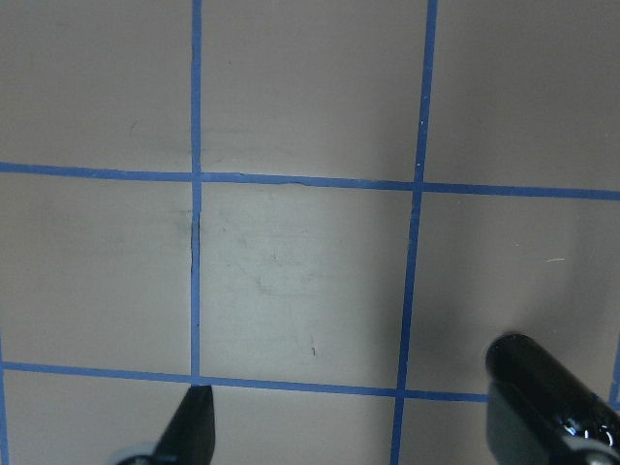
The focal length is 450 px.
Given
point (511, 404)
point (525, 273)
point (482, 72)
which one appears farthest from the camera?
point (525, 273)

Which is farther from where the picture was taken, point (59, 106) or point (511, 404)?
point (59, 106)

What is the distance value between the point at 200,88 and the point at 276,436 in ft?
1.33

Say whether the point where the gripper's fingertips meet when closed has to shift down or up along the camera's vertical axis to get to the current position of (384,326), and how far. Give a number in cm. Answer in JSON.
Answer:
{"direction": "down", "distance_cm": 4.9}

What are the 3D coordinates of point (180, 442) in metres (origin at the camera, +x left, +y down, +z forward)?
(0.034, 0.053, 0.112)

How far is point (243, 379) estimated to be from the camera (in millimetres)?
524

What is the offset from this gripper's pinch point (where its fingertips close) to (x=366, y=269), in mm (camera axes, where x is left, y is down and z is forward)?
(-46, -16, 336)

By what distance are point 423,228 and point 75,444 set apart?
0.49 meters

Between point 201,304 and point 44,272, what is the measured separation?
185 millimetres

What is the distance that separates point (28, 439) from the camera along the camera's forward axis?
21.63 inches

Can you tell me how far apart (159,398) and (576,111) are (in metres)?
0.56

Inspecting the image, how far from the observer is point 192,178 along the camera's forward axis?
0.49 m

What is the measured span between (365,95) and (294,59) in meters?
0.08

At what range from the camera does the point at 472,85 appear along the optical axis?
0.46m

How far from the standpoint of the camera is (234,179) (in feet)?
1.60

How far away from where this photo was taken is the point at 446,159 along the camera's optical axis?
1.554 feet

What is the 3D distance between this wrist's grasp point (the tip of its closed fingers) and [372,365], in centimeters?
37.0

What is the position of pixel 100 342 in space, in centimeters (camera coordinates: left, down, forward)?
(25.1, 13.0, 52.5)

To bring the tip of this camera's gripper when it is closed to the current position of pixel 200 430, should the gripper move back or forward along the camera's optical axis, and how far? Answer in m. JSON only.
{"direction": "back", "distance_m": 0.031}

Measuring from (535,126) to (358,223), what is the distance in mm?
208

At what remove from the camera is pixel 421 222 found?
19.10 inches

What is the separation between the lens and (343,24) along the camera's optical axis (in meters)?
0.46

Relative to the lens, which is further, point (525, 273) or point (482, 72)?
point (525, 273)

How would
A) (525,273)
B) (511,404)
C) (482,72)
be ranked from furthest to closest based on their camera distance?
(525,273)
(482,72)
(511,404)

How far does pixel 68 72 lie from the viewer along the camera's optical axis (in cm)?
47.8

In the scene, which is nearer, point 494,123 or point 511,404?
point 511,404

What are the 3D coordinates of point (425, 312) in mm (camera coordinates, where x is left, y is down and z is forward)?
(-124, 90, 501)
